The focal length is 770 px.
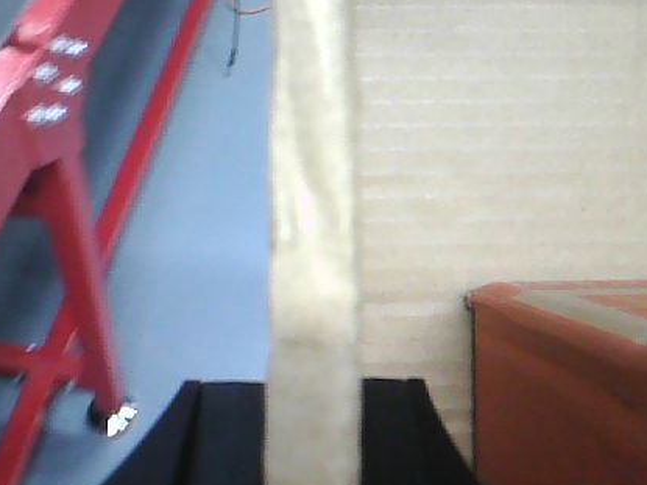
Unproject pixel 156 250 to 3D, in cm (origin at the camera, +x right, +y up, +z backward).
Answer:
(-23.6, -1.1, -108.0)

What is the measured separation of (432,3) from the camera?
0.861 ft

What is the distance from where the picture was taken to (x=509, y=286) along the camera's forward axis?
24.1 centimetres

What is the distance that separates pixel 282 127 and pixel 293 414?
31mm

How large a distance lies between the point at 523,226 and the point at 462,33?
6.9 centimetres

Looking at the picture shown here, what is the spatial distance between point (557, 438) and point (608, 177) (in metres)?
0.089

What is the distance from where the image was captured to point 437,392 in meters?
0.252

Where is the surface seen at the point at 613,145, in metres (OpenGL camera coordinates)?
(0.097, 0.033, -0.265)

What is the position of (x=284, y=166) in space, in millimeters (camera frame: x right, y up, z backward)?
(-4, 9, -86)

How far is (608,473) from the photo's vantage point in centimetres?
21.5

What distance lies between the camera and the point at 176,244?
42.71 inches

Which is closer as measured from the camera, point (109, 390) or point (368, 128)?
point (368, 128)

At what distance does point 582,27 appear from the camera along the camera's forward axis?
265 millimetres

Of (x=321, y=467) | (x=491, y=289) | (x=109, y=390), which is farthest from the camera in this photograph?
(x=109, y=390)

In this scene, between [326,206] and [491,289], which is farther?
[491,289]

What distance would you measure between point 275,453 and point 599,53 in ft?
0.739

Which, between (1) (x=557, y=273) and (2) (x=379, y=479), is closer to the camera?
(2) (x=379, y=479)

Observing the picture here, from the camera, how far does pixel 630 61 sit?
267 millimetres

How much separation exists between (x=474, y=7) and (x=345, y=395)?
0.687 feet

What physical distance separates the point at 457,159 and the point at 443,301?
0.048m

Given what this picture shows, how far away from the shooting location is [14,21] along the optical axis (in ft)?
2.193

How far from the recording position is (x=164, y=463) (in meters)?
0.092

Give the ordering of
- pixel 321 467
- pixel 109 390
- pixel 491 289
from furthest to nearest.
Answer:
pixel 109 390 → pixel 491 289 → pixel 321 467
